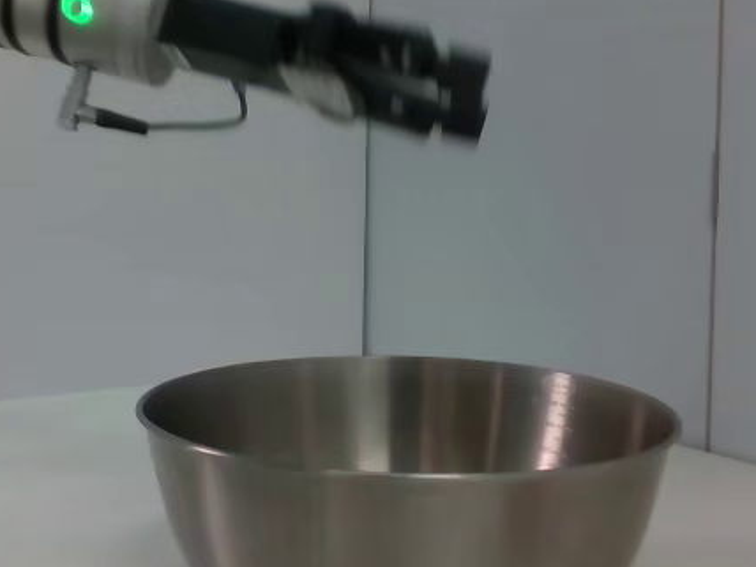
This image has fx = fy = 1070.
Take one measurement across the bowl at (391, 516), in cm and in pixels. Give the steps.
Physical size ≈ 17.7 cm
Opposite edges: (166, 511), (646, 521)
Apparent size = √((646 − 166)² + (521 − 511)²) = 480 px
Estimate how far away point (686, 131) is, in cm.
69.8
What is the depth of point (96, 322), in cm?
89.4
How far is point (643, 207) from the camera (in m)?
0.73
